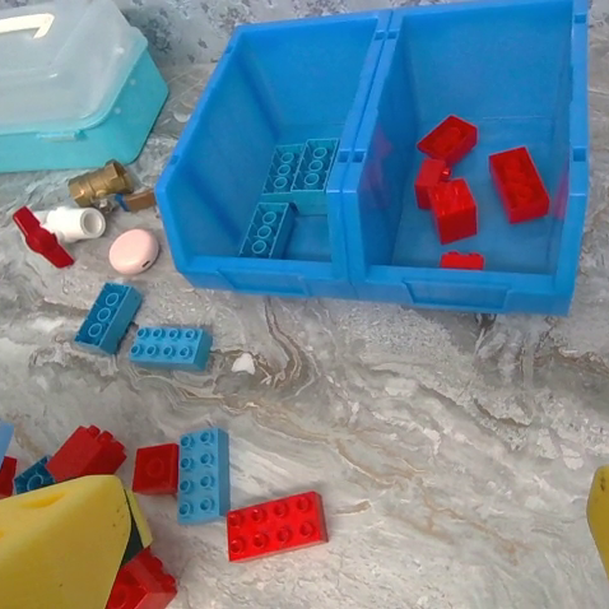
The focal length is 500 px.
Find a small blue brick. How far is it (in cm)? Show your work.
Location: (204, 484)
Edge pixels: (203, 429), (203, 523)
Apparent size = 523 - 429 = 94 px
Real size ≈ 6.4 cm
Depth = focal length * real size / apparent size = 500 * 6.4 / 94 = 34.0 cm
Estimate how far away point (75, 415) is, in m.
0.429
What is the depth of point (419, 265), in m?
0.419
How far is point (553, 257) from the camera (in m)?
0.344
